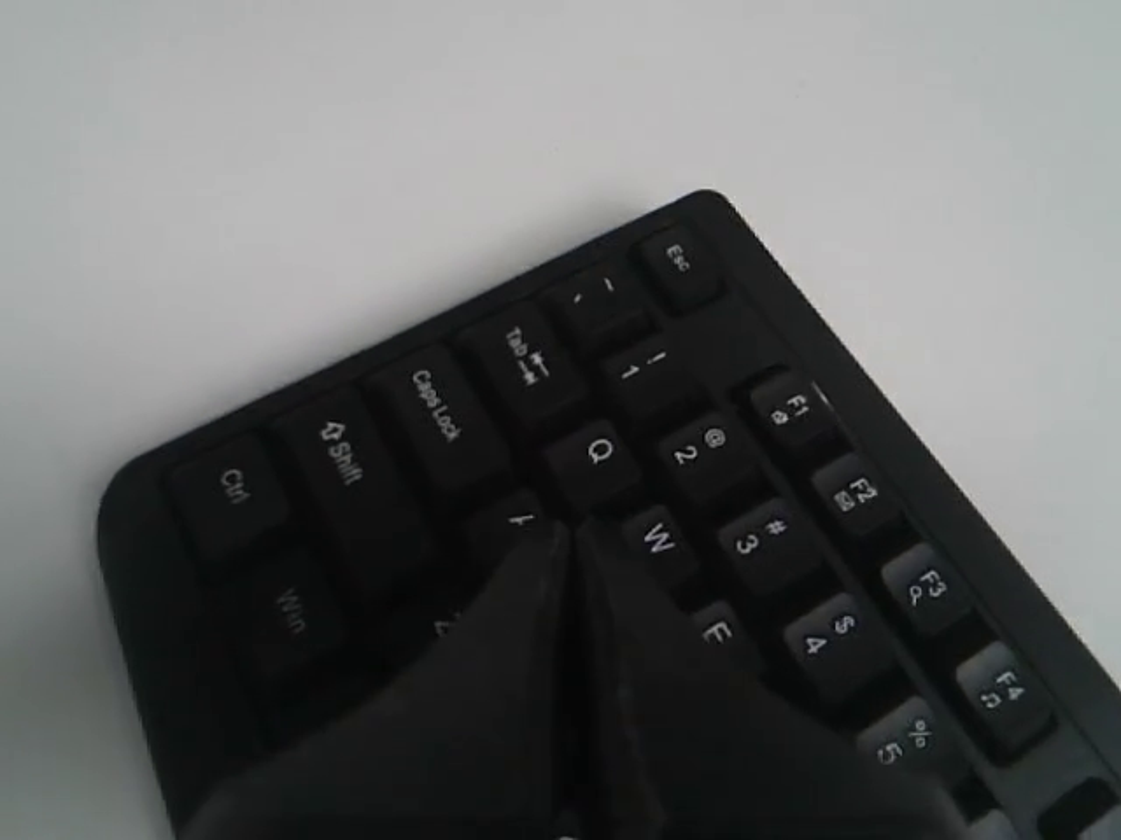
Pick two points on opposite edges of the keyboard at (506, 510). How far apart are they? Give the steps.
Real span ~ 15.7 cm
Opposite edges: (102, 506), (980, 516)
Span in pixels = sqrt((980 - 102)**2 + (516 - 506)**2) = 878 px
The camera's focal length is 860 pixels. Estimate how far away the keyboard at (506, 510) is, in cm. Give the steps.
Depth = focal length * real span / span in pixels = 860 * 15.7 / 878 = 15.4 cm
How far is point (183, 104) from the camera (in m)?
0.208
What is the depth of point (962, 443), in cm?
18.6
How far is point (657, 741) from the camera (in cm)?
6.2
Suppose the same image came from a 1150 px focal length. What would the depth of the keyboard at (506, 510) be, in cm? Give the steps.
Depth = focal length * real span / span in pixels = 1150 * 15.7 / 878 = 20.6 cm
